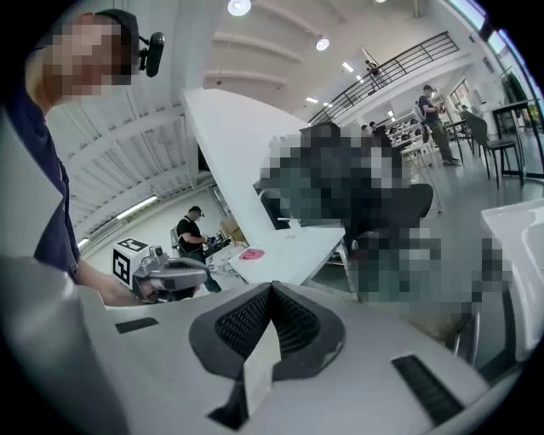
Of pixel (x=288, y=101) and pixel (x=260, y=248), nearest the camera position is pixel (x=260, y=248).
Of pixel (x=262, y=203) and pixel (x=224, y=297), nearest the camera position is pixel (x=224, y=297).
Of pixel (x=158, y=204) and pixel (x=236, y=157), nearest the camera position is pixel (x=236, y=157).
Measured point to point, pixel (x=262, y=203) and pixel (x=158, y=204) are 4039 mm apart.
